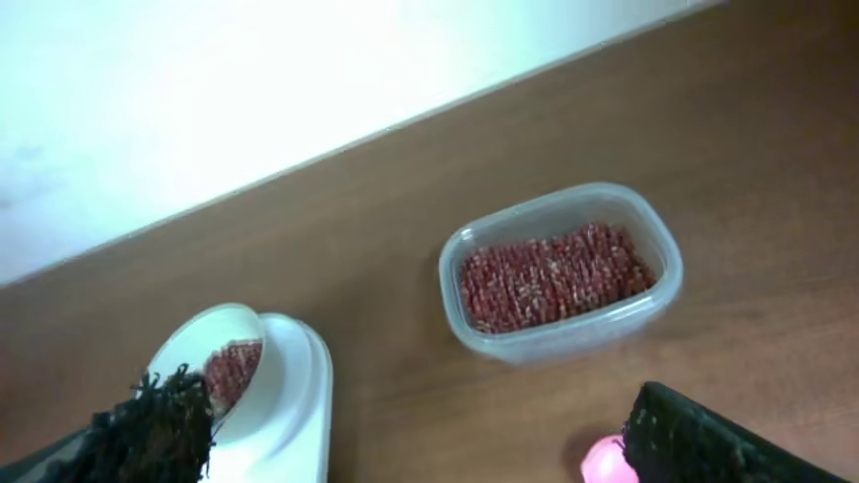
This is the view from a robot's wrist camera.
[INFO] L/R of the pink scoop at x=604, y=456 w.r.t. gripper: Right.
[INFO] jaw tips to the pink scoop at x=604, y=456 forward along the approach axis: 120 mm.
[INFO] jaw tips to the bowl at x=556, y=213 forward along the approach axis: 256 mm.
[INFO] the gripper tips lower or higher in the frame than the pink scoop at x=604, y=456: Higher.
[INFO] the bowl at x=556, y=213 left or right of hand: Right.
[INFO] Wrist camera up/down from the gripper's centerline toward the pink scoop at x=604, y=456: Down.
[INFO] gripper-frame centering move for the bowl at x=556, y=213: Right 103 mm, then down 54 mm.
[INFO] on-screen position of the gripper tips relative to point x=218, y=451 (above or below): Above.
